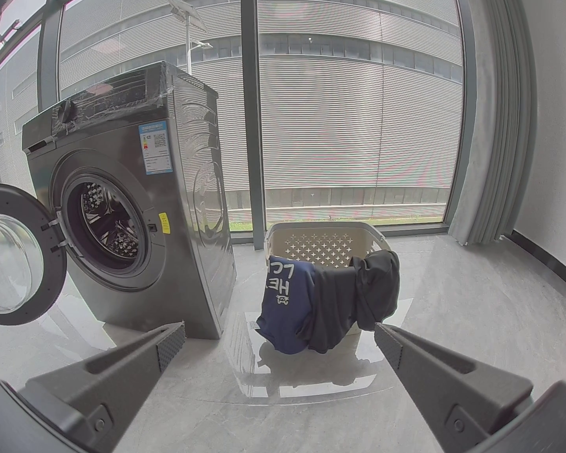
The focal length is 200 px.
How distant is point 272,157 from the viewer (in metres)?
1.18

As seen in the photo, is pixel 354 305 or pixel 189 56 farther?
pixel 189 56

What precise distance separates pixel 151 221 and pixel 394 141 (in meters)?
1.37

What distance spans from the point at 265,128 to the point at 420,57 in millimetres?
1120

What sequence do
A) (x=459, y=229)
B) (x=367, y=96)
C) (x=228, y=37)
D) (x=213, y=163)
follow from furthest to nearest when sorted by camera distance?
(x=459, y=229) → (x=367, y=96) → (x=228, y=37) → (x=213, y=163)

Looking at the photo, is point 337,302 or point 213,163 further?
point 213,163

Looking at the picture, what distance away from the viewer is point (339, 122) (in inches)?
43.45

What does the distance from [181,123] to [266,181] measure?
84.7 cm

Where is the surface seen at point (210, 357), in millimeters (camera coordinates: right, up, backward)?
(-245, -454, -608)

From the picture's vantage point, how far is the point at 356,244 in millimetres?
770

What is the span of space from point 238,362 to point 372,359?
45.2 centimetres

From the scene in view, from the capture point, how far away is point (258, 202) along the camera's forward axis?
1116 millimetres

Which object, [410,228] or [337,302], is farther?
[410,228]

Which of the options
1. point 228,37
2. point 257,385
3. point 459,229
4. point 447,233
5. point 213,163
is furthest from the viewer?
point 447,233

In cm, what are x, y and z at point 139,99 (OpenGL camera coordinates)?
(-29.0, 25.9, -31.6)

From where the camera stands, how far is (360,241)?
29.83 inches

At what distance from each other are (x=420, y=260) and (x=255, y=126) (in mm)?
1196

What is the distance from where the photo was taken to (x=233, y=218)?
130.9 centimetres

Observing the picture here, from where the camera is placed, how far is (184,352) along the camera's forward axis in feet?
2.02

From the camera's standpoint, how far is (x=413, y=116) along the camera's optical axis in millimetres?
1092

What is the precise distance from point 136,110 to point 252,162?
71.1cm

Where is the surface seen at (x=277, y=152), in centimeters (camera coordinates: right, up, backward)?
(-3.0, 43.5, -116.4)

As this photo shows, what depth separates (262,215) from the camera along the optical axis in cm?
115.6
